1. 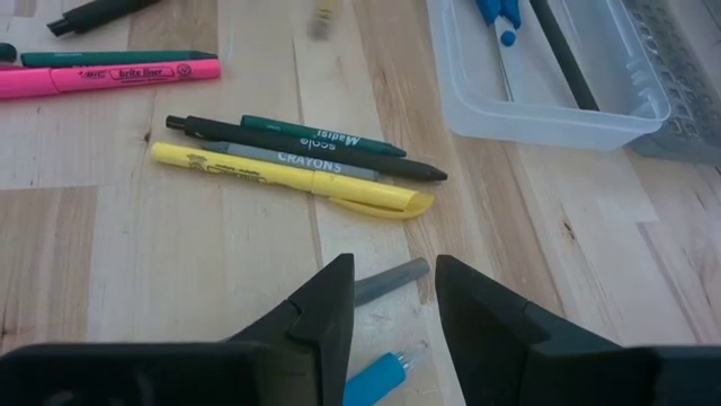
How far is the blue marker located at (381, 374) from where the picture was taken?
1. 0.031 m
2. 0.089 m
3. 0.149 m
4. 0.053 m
3
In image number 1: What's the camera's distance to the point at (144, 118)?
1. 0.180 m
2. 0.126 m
1
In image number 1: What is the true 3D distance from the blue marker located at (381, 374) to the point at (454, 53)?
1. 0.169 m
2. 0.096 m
1
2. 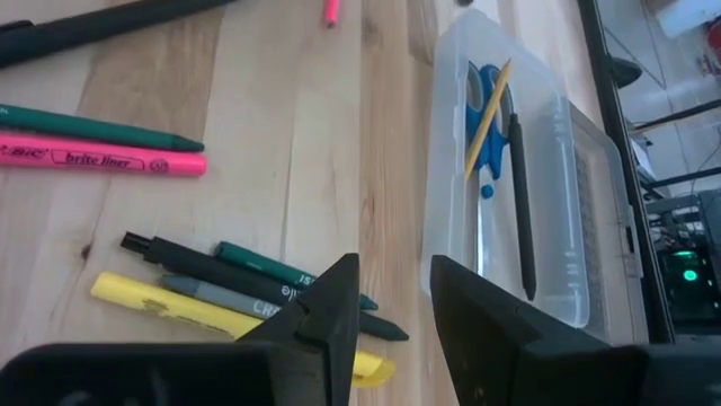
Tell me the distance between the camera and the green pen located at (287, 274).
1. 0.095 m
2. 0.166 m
2
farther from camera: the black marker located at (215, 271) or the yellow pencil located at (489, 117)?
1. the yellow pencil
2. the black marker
1
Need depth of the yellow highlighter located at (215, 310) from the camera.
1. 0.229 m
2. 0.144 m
2
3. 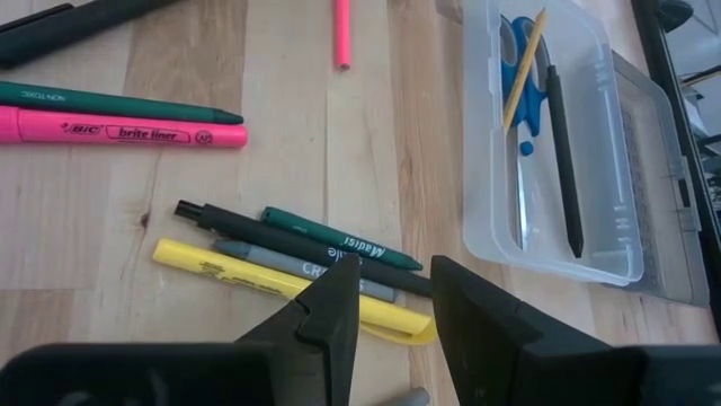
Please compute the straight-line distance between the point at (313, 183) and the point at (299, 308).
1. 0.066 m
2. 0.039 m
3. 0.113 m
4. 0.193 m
3
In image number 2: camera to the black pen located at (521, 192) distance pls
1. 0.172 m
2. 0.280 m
2
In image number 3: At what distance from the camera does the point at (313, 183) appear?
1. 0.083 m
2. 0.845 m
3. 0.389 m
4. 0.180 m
4
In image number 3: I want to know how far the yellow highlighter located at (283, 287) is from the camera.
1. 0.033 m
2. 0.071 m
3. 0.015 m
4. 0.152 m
4
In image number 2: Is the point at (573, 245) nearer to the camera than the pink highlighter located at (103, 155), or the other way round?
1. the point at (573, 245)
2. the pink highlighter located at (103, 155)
2
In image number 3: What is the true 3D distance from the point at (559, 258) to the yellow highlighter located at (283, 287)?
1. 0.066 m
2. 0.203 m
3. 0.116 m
2
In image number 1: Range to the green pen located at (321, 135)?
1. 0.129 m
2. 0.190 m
2
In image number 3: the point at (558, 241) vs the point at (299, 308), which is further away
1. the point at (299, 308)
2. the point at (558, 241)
2
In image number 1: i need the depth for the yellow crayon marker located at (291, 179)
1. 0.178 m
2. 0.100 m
1
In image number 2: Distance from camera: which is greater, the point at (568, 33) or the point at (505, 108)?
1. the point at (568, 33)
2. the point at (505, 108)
1
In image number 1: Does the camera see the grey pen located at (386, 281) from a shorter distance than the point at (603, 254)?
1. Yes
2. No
1
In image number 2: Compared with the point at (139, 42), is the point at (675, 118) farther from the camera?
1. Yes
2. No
1
